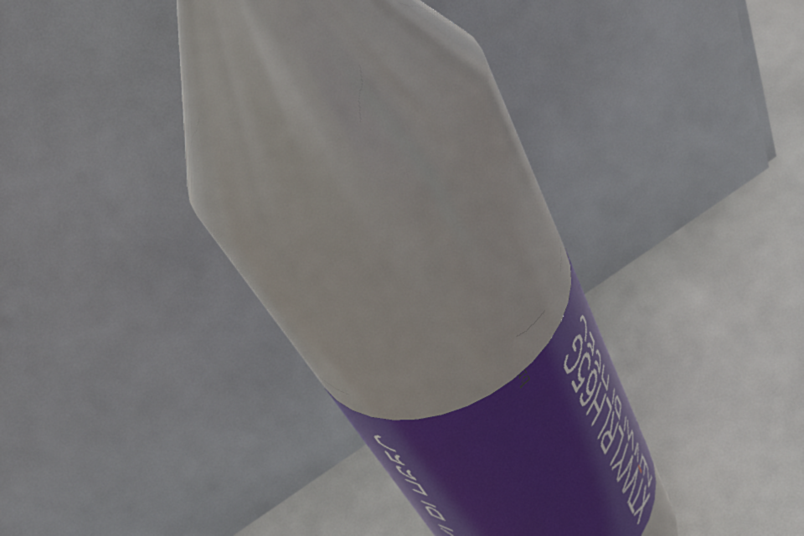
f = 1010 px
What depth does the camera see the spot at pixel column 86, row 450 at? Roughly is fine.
Approx. 430 millimetres
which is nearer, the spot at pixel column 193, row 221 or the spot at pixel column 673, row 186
The spot at pixel column 193, row 221
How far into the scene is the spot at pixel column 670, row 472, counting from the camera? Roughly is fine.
Approx. 423 millimetres
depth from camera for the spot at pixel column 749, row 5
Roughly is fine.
Approx. 616 millimetres
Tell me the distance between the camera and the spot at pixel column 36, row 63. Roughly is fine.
Approx. 339 millimetres
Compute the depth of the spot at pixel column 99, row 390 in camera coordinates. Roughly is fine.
Approx. 417 millimetres
